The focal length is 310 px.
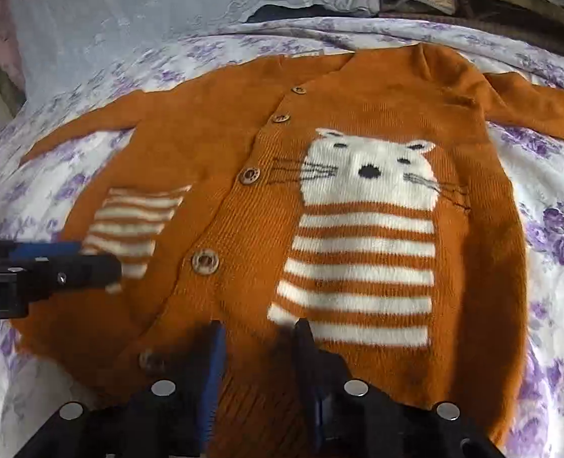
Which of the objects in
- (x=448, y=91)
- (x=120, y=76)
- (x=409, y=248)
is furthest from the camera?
(x=120, y=76)

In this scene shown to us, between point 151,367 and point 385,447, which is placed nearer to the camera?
point 385,447

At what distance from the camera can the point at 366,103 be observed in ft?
0.75

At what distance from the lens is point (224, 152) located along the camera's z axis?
21.3 centimetres

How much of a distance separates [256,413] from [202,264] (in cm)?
7.1

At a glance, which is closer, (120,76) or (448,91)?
(448,91)

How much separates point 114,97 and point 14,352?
17.72 inches

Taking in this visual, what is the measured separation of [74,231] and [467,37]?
466mm

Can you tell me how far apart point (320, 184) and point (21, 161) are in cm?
45.5

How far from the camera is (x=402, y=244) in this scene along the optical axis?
129 mm

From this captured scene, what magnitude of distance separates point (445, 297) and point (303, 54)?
1.214 feet

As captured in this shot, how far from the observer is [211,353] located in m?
0.09

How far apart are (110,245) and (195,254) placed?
0.06 metres

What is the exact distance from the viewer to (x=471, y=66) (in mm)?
245

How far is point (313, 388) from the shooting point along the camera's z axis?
0.08 metres

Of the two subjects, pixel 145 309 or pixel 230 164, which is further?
pixel 230 164

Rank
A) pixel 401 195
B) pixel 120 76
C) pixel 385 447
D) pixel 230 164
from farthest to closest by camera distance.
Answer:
pixel 120 76, pixel 230 164, pixel 401 195, pixel 385 447

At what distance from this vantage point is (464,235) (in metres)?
0.13

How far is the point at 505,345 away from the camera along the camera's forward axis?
8.6cm

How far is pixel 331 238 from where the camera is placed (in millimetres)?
138

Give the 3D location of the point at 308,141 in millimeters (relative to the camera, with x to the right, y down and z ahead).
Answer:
(17, -53, 184)

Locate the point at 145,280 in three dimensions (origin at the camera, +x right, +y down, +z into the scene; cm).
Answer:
(-6.7, 2.4, 14.0)

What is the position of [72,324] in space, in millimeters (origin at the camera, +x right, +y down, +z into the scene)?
(-107, 48, 127)
